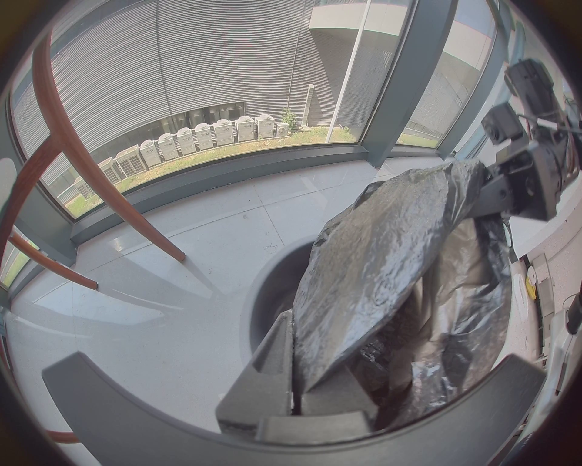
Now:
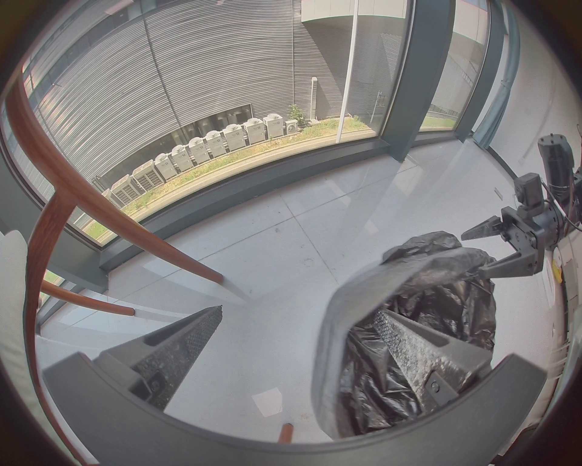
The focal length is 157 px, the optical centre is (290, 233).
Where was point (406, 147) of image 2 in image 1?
[383, 155]
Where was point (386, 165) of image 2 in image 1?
[361, 170]
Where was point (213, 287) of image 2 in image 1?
[174, 265]
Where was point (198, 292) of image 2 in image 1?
[160, 269]
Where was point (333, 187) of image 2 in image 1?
[306, 183]
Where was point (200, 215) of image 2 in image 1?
[173, 195]
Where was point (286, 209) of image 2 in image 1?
[257, 198]
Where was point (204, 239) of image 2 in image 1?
[173, 219]
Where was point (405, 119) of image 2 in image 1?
[386, 128]
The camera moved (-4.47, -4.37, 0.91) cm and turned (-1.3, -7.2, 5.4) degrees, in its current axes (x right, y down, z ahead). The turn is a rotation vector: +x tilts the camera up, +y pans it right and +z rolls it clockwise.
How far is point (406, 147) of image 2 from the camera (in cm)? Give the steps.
Same point in image 1: (383, 155)
Lens distortion: too large to triangulate
Estimated depth ≈ 60.5 cm
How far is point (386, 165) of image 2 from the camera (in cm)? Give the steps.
Same point in image 1: (361, 170)
Lens distortion: too large to triangulate
Estimated depth ≈ 65.3 cm
